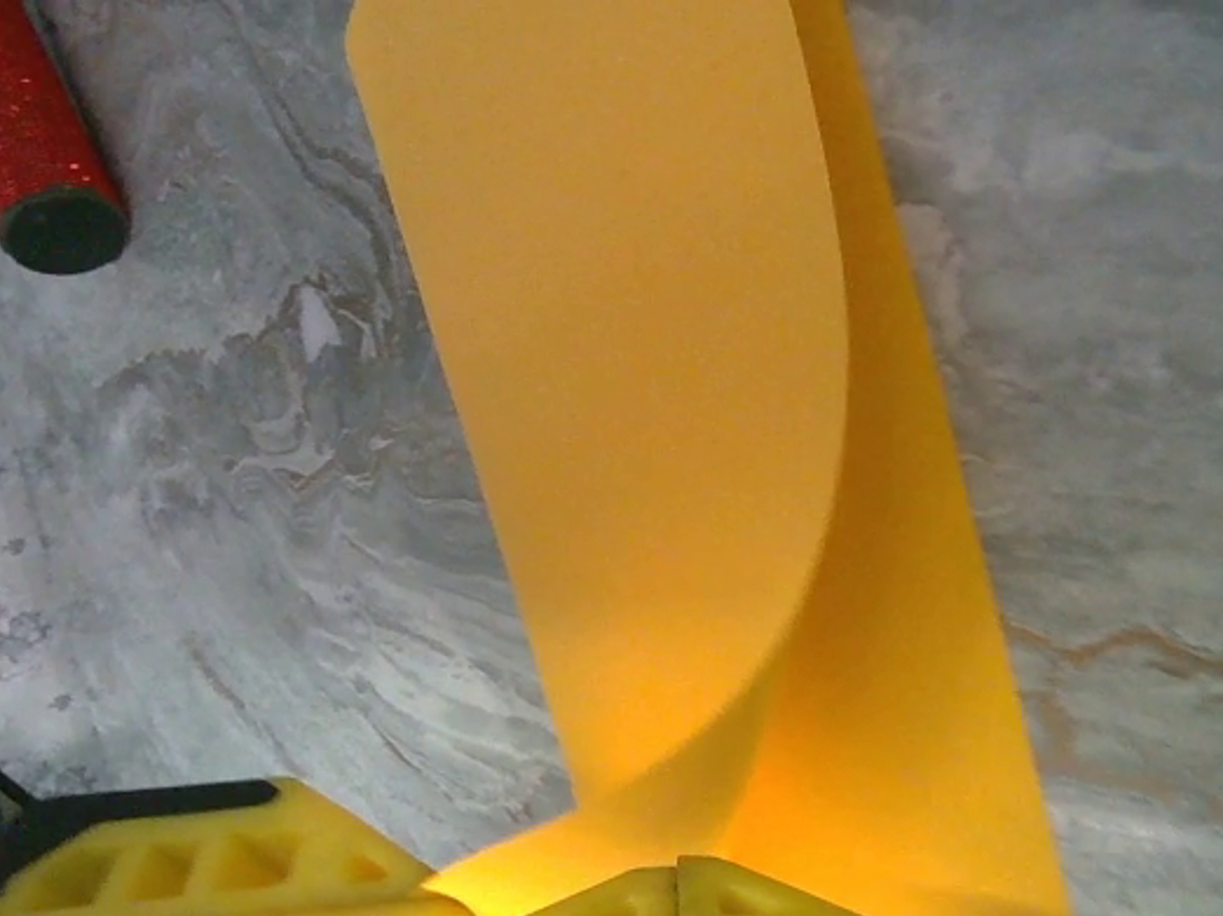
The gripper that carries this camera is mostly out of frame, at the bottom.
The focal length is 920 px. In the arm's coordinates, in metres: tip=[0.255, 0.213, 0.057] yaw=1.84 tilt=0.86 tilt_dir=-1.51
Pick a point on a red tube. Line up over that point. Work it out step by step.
Red tube: pixel (48, 193)
Spot straight below the gripper: (916, 770)
Offset right in the picture ≈ -0.302 m
Offset up in the picture ≈ 0.097 m
Picture right, in the arm's axes = (cos(yaw), sin(yaw)) = (cos(1.84), sin(1.84)) = (-0.266, 0.964)
Picture up, in the arm's axes = (-sin(yaw), cos(yaw)) = (-0.964, -0.266)
Move = offset right × picture right + offset up × picture up = -0.302 × (-0.266, 0.964) + 0.097 × (-0.964, -0.266) = (-0.013, -0.317) m
Target = tip + move = (0.255, 0.213) + (-0.013, -0.317) = (0.242, -0.104) m
Length of the move = √((-0.013)² + (-0.317)²) = 0.317 m
Lined up before the move (within 0.02 m)? 0.317 ≥ 0.02, so no
